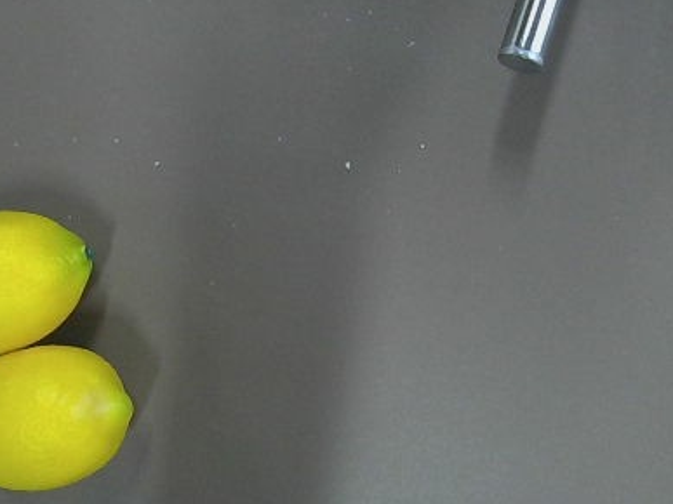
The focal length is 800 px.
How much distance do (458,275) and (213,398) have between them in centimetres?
13.6

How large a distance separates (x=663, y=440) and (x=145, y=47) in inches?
12.37

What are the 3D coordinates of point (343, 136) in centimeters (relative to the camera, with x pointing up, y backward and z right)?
(5.6, -39.1, 0.3)

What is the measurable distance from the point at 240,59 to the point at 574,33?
16.1 centimetres

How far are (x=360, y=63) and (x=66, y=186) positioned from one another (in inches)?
6.43

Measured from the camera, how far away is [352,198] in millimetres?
391

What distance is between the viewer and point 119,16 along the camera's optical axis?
41.0 centimetres

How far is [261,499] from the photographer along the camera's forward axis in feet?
1.314

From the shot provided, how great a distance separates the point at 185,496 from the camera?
40.7 cm

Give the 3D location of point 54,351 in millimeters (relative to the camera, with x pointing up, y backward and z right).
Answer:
(-46, -372, -129)

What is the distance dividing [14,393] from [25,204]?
0.357 feet

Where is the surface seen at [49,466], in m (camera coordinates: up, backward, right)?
(-0.095, -0.358, -0.126)

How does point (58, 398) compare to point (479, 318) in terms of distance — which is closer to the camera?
point (58, 398)

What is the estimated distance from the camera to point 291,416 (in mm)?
397

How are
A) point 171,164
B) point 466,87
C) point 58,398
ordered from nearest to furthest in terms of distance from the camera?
point 58,398 < point 466,87 < point 171,164

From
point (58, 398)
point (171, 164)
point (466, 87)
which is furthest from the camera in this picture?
point (171, 164)

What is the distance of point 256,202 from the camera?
399 mm

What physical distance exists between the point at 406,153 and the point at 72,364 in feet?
0.600

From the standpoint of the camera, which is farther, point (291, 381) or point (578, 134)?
point (291, 381)

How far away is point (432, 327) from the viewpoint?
0.385 m

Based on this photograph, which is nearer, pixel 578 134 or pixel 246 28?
pixel 578 134

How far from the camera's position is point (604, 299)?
372 millimetres

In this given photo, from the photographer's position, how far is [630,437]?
1.216 feet
